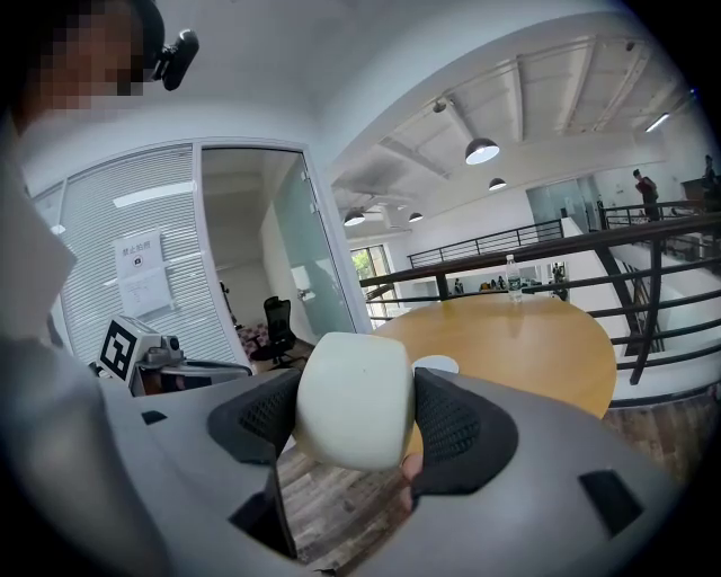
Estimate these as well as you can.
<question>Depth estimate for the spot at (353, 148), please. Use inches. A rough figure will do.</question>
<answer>~52 in</answer>
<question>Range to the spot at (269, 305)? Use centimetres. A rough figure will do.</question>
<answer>~244 cm</answer>
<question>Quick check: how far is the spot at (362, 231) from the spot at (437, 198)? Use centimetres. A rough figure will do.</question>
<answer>~397 cm</answer>
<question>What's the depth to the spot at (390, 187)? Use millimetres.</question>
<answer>~5781 mm</answer>
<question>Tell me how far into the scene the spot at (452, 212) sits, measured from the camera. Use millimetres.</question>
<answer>~6675 mm</answer>
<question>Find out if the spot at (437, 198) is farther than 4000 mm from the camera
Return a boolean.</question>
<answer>true</answer>
